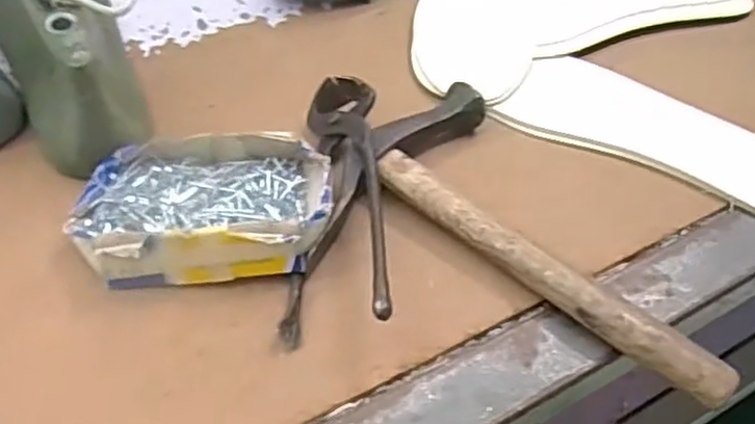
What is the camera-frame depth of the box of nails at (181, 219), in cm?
38.9
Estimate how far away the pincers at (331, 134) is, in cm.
40.0
